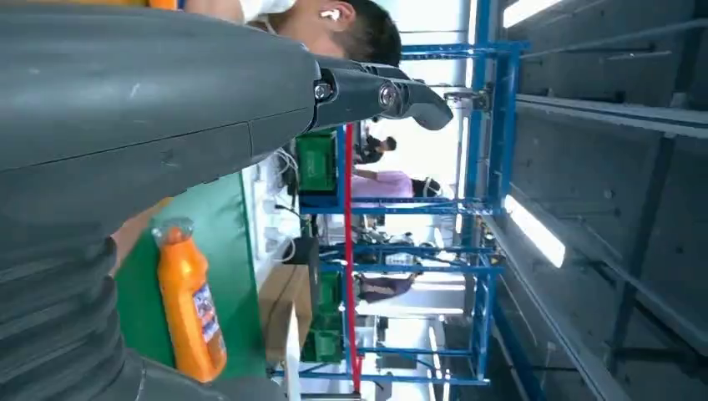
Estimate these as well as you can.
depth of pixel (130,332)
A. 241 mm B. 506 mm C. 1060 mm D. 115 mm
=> B
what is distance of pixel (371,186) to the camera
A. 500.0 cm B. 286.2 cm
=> B
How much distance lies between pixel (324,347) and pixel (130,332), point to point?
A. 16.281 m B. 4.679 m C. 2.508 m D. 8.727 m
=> C
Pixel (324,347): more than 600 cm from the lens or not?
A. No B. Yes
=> A
